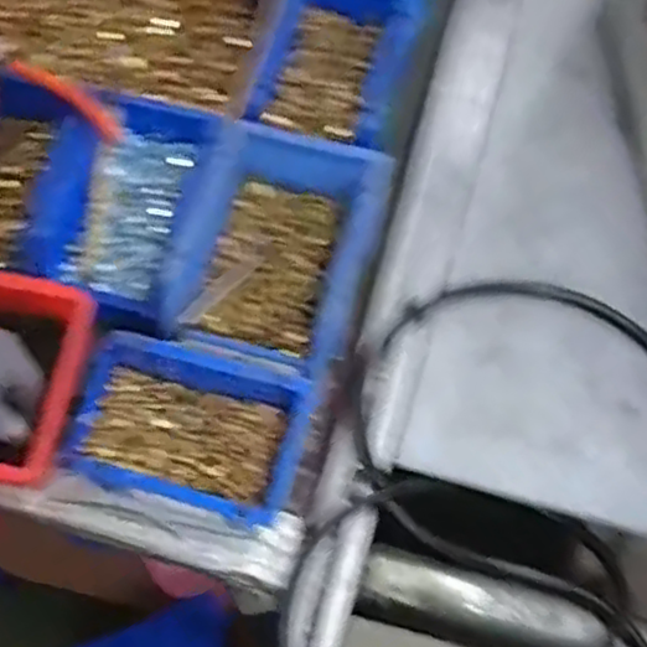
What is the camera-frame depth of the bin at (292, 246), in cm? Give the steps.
Opposite edges: (303, 137), (243, 354)
Real span parallel to the image plane ~ 17.3 cm
Span in the image = sqrt((303 - 243)**2 + (354 - 137)**2) = 225 px
Focal length ~ 850 px
Depth = focal length * real span / span in the image = 850 * 17.3 / 225 = 65.4 cm
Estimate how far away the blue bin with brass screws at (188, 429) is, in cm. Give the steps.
Opposite edges: (82, 394), (301, 457)
Real span parallel to the image plane ~ 15.9 cm
Span in the image = sqrt((301 - 82)**2 + (457 - 394)**2) = 228 px
Depth = focal length * real span / span in the image = 850 * 15.9 / 228 = 59.3 cm
